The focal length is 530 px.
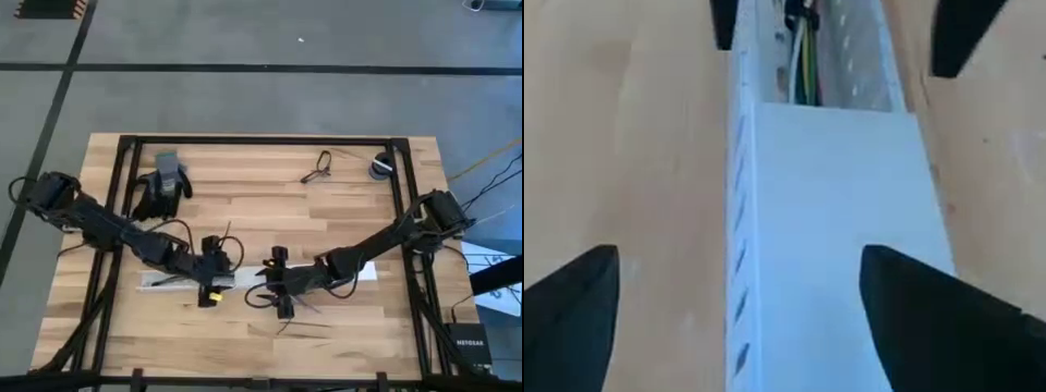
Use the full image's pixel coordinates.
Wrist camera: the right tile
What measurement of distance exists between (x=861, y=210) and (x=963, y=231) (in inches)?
3.26

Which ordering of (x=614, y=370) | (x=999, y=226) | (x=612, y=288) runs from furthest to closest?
(x=999, y=226) → (x=614, y=370) → (x=612, y=288)

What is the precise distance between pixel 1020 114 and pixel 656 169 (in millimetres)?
164

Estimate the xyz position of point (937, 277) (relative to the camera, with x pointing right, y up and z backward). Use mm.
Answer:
(25, -14, -94)

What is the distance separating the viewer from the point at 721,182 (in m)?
0.193

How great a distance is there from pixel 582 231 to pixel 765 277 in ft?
0.253

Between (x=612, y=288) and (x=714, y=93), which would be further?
(x=714, y=93)

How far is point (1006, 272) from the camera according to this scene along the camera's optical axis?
0.202m

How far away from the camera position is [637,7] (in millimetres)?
233

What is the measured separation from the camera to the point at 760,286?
4.80 inches

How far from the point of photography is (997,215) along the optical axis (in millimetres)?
216

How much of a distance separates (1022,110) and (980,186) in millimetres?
55

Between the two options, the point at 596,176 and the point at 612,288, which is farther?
the point at 596,176

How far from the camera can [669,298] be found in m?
0.164

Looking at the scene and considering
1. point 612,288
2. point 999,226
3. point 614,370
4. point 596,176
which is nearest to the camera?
point 612,288

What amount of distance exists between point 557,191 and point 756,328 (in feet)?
0.314

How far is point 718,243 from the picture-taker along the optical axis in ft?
0.588

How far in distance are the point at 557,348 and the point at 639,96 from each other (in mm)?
153

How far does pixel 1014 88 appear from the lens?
26.0 cm

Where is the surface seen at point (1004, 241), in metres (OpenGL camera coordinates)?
(0.079, -0.017, -0.209)

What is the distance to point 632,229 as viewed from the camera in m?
0.173

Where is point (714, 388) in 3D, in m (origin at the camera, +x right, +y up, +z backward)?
(-0.021, -0.056, -0.154)
